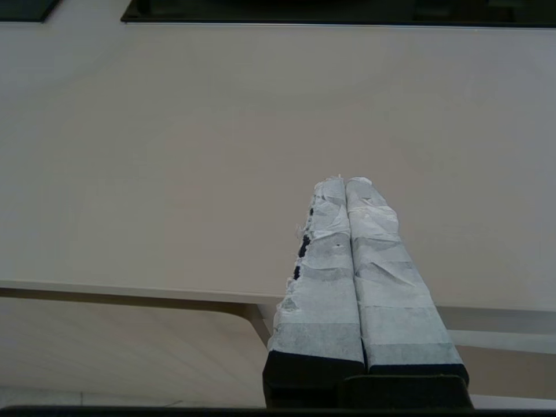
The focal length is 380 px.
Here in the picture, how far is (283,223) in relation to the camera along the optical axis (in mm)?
257

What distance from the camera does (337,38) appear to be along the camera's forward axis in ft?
1.20

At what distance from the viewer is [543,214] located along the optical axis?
9.32 inches

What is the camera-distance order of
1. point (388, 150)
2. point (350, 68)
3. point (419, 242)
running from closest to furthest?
point (419, 242) < point (388, 150) < point (350, 68)

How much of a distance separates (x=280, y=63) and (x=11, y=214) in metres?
0.25

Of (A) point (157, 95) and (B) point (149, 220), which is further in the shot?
(A) point (157, 95)

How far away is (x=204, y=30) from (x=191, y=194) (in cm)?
20.7

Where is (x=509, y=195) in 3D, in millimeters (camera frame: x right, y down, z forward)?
(162, -9, 248)

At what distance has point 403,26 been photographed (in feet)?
1.20

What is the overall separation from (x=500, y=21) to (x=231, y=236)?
1.105 feet

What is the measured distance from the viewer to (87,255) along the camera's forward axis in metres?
0.26

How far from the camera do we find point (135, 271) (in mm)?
248

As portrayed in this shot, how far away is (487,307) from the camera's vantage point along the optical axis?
20.8cm

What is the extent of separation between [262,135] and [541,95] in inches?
9.32

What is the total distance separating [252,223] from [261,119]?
10.1cm

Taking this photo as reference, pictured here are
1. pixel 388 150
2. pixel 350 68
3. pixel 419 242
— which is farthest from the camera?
pixel 350 68

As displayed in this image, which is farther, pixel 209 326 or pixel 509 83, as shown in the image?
pixel 509 83

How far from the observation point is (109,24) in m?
0.41

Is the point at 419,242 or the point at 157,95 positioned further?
the point at 157,95

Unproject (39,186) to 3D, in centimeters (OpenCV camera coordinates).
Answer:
(-17.8, -1.6, 29.9)

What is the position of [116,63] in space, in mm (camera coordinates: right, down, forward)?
(-153, -139, 376)

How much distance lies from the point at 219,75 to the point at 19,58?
207 millimetres

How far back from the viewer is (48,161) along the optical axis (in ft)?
1.03
